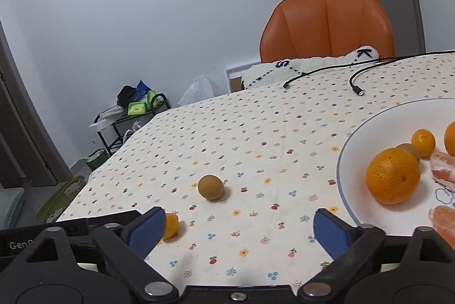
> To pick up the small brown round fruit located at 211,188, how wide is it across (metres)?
about 0.027 m
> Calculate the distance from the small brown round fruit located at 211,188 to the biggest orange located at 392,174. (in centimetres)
about 16.8 cm
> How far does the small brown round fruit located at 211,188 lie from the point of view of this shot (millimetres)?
about 266 mm
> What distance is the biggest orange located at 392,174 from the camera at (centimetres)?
about 16.7 cm
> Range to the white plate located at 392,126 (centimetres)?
about 22.9 cm
